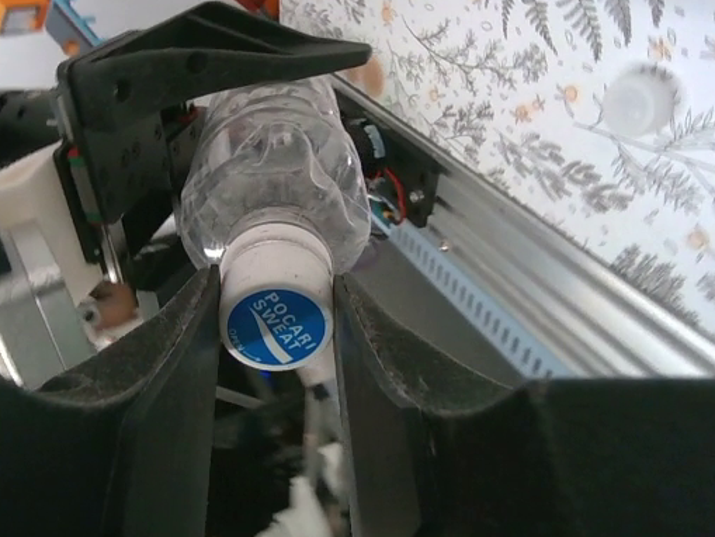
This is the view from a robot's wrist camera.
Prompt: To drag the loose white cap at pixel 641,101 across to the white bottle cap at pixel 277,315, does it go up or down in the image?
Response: down

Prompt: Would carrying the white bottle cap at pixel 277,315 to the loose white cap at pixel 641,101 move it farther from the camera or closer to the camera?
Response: farther

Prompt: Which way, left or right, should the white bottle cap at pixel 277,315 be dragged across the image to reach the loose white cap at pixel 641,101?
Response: right

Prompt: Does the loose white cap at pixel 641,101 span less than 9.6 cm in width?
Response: Yes

